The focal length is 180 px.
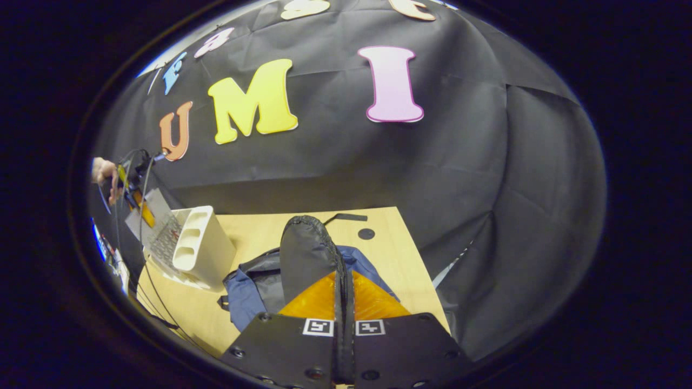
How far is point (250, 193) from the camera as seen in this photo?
65.1cm

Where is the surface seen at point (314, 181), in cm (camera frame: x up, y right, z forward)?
(11.7, -9.5, 60.4)

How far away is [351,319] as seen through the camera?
7.7cm

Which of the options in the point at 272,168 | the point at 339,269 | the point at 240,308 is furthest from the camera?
the point at 272,168

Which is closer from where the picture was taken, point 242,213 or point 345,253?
point 345,253

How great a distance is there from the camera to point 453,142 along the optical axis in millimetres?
467

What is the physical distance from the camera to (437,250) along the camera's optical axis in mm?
766

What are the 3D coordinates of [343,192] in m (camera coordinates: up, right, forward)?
(0.077, 0.007, 0.636)

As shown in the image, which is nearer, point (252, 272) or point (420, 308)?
point (420, 308)

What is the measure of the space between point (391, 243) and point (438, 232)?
0.317 metres

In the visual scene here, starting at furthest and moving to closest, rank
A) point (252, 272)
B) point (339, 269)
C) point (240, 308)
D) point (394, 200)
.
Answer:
point (394, 200)
point (252, 272)
point (240, 308)
point (339, 269)

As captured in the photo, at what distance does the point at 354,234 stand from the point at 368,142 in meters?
0.336

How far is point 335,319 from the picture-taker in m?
0.076

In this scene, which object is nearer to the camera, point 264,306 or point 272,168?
point 264,306

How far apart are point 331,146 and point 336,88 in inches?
8.34

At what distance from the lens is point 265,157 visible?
554 mm

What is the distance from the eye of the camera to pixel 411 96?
1.289ft

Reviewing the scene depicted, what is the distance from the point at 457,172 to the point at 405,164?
0.206 meters

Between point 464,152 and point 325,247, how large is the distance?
60.5 cm

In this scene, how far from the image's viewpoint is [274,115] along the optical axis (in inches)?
18.21

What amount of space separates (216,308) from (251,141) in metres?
0.622

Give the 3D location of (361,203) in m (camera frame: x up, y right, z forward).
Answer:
(0.033, 0.077, 0.672)
